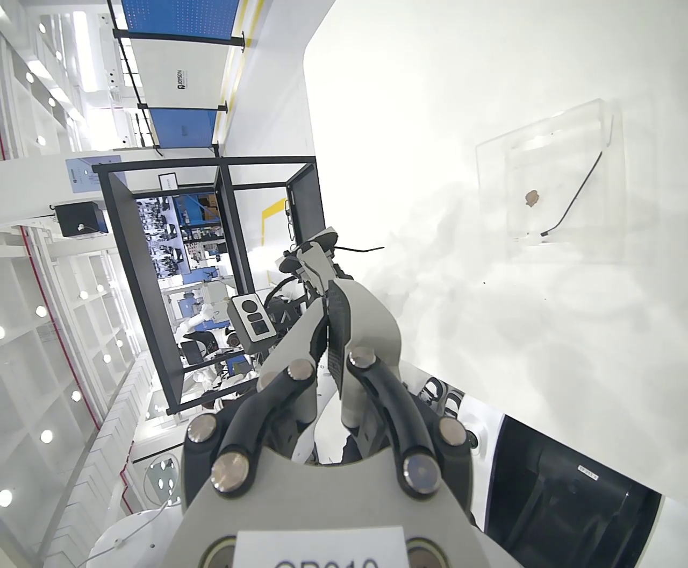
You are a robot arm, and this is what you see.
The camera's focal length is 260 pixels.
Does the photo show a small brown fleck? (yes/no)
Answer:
yes
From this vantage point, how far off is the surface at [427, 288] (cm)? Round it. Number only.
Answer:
37
